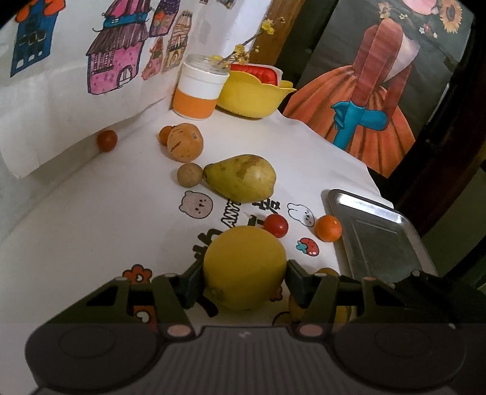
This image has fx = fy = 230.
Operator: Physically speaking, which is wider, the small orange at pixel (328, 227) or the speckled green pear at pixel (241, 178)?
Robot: The speckled green pear.
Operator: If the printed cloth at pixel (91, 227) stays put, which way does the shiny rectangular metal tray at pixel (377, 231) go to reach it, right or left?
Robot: Left.
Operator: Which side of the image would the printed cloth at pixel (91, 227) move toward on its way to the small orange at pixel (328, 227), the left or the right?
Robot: Right.
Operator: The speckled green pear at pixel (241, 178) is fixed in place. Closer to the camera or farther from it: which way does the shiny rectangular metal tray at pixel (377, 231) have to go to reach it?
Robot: Closer.
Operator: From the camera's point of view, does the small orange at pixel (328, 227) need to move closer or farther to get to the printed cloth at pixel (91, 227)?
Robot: Closer.
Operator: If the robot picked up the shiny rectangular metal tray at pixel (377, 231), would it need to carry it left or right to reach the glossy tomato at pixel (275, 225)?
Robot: Left.
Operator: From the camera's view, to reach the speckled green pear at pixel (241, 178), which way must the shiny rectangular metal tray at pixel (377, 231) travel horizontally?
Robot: Left.
